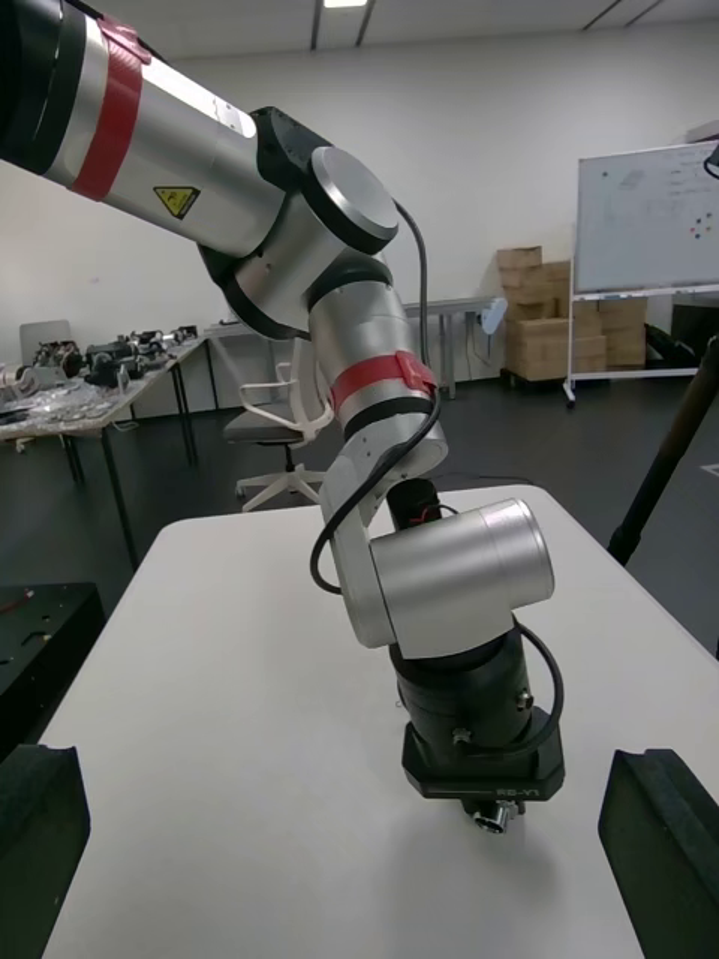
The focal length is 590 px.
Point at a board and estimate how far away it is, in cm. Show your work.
Pixel: (658, 221)
Edge pixels: (643, 152), (648, 290)
Size in pixels = sqrt((648 - 643)**2 + (290 - 152)**2) = 138 px
Actual size ~ 86.8 cm
Depth = focal length * actual size / size in pixels = 590 * 86.8 / 138 = 371.1 cm
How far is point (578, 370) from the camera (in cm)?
456.4
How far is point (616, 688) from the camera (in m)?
0.597
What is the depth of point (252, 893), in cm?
42.9
